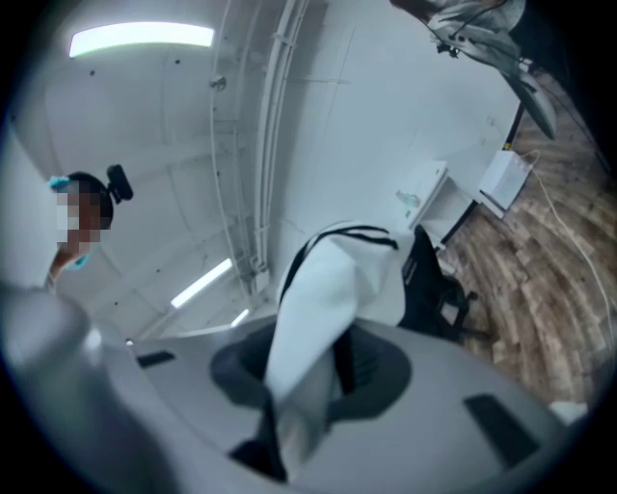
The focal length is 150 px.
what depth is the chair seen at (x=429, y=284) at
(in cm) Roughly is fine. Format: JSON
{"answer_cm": 58}
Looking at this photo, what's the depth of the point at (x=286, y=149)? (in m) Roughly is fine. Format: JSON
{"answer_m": 2.15}
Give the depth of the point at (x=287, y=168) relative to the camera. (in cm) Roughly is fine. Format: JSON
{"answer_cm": 233}
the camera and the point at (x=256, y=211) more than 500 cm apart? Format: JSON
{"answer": false}
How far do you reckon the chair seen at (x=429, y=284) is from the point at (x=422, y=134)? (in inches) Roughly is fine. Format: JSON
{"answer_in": 64}
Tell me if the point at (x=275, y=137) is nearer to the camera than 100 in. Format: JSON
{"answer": true}
